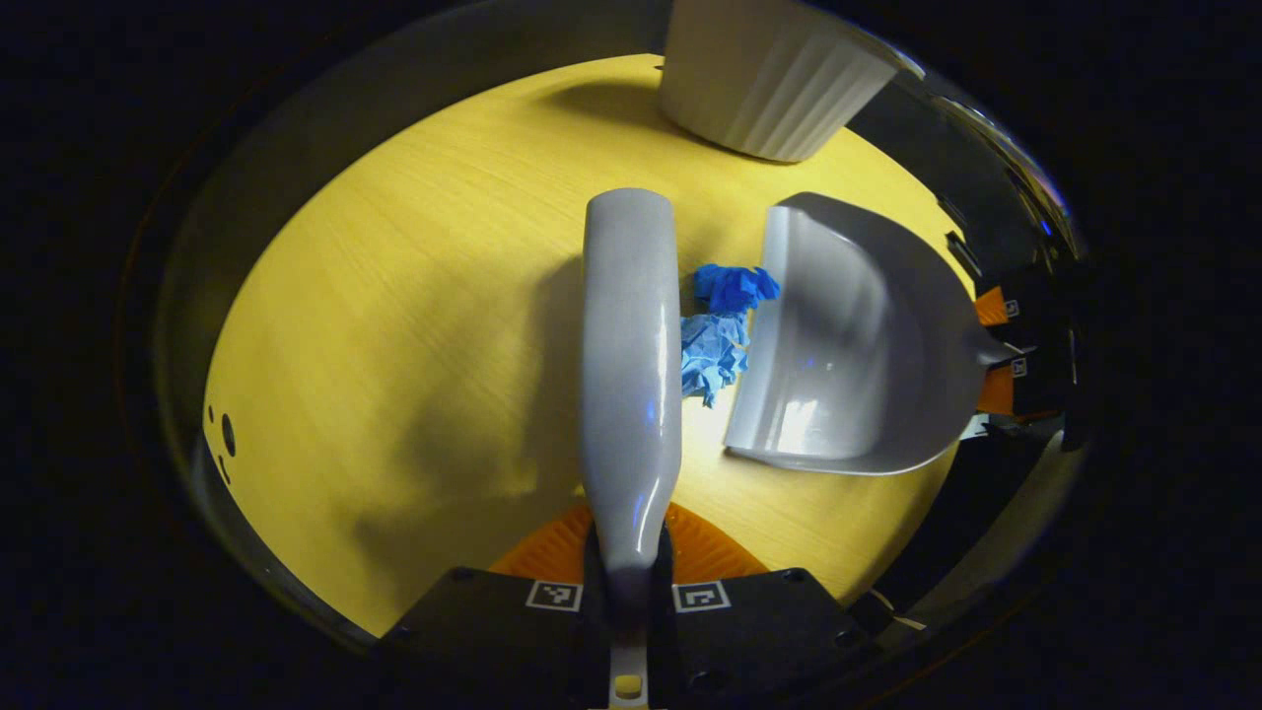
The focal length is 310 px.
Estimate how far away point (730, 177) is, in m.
0.20
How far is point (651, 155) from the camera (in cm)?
19.8
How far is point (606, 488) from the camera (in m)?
0.09
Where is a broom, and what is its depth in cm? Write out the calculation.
Location: (631, 366)
Edges: (581, 448), (681, 448)
Size in pixels = 681 − 581 = 100 px
Real size ≈ 3.0 cm
Depth = focal length × real size ÷ size in pixels = 310 × 3.0 ÷ 100 = 9.3 cm
